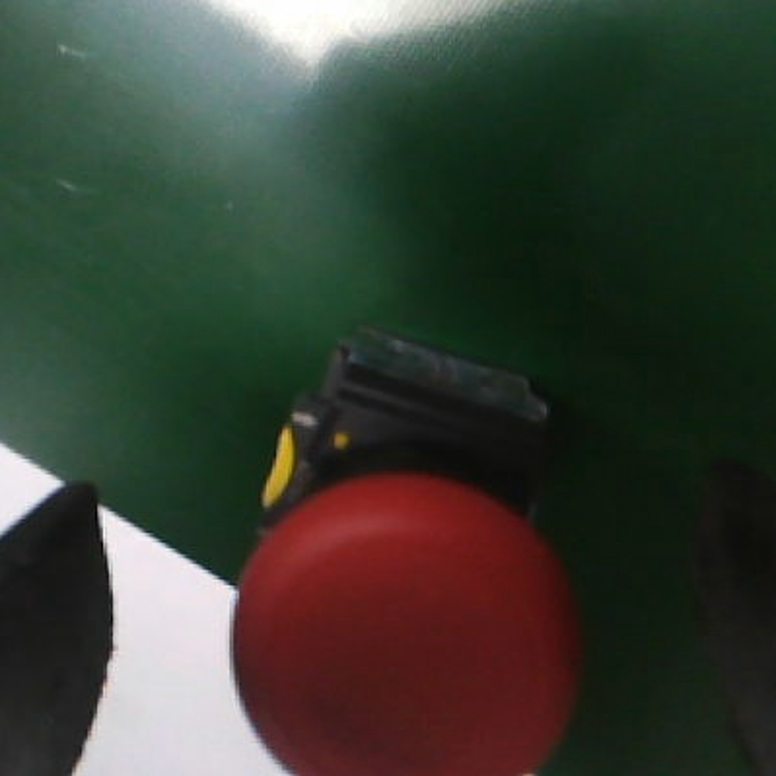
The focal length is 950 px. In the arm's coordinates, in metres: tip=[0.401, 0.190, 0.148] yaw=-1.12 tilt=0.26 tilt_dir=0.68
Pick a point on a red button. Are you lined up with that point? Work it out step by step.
Red button: at (409, 629)
Going straight down, the gripper lands at: (410, 547)
Offset right in the image ≈ 0.001 m
Offset up in the image ≈ 0.000 m
Image right, in the arm's axes = (cos(yaw), sin(yaw)) = (cos(-1.12), sin(-1.12)) = (0.436, -0.900)
Image up, in the arm's axes = (-sin(yaw), cos(yaw)) = (0.900, 0.436)
Move = offset right × image right + offset up × image up = 0.001 × (0.436, -0.900) + 0.000 × (0.900, 0.436) = (0.000, -0.001) m
Goal = tip + move = (0.401, 0.190) + (0.000, -0.001) = (0.401, 0.189) m
Distance to move = √(0.000² + (-0.001)²) = 0.001 m
Lined up (within 0.02 m)? 0.001 < 0.02, so yes
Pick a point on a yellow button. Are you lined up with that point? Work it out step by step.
Yellow button: at (284, 463)
Going straight down, the gripper lands at: (410, 547)
Offset right in the image ≈ -0.017 m
Offset up in the image ≈ 0.008 m
Image right, in the arm's axes = (cos(yaw), sin(yaw)) = (cos(-1.12), sin(-1.12)) = (0.436, -0.900)
Image up, in the arm's axes = (-sin(yaw), cos(yaw)) = (0.900, 0.436)
Move = offset right × image right + offset up × image up = -0.017 × (0.436, -0.900) + 0.008 × (0.900, 0.436) = (0.000, 0.019) m
Goal = tip + move = (0.401, 0.190) + (0.000, 0.019) = (0.401, 0.209) m
Distance to move = √(0.000² + 0.019²) = 0.019 m
Lined up (within 0.02 m)? 0.019 < 0.02, so yes
